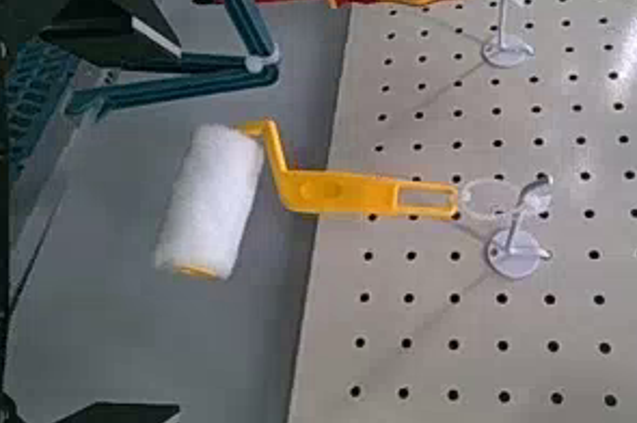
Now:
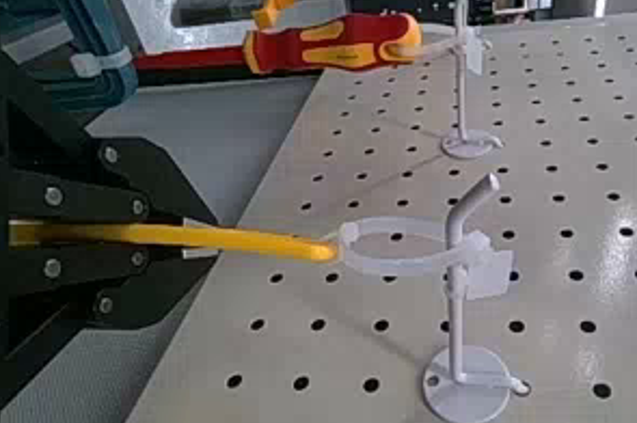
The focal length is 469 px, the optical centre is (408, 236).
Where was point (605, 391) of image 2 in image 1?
[596, 255]
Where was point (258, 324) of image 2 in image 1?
[371, 217]
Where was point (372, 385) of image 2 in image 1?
[456, 255]
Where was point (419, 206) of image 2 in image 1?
[471, 116]
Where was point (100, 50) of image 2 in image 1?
[262, 52]
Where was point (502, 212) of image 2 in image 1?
[533, 121]
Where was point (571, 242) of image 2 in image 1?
[583, 148]
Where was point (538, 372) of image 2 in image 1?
[557, 244]
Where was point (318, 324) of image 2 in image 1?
[413, 217]
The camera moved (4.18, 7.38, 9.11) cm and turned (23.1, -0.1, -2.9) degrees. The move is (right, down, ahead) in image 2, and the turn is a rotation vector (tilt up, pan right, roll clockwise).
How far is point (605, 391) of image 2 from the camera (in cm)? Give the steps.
Same point in image 1: (596, 255)
Lens distortion: small
With the camera's turn undone = (596, 255) rotated by (-23.1, 0.1, 2.9) degrees = (611, 470)
Parallax in y = 470 - 391 = 79 px
Pixels from centre = 470 - 236 = 234 px
Depth = (focal length * move down - pixels from centre * move ahead) / parallax = (469 * 7.38 - 234 * 9.11) / 79 = (3461.22 - 2131.74) / 79 = 1329.48 / 79 = 16.8 cm
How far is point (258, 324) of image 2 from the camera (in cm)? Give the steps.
Same point in image 1: (371, 217)
Lens distortion: small
With the camera's turn undone = (371, 217) rotated by (-23.1, 0.1, 2.9) degrees = (365, 412)
Parallax in x = 365 - 258 = 107 px
Pixels from centre = 365 - 408 = -43 px
Depth = (focal length * move right - pixels from centre * move ahead) / parallax = (469 * 4.18 - (-43) * 9.11) / 107 = (1960.42 - (-391.73)) / 107 = 2352.15 / 107 = 22.0 cm
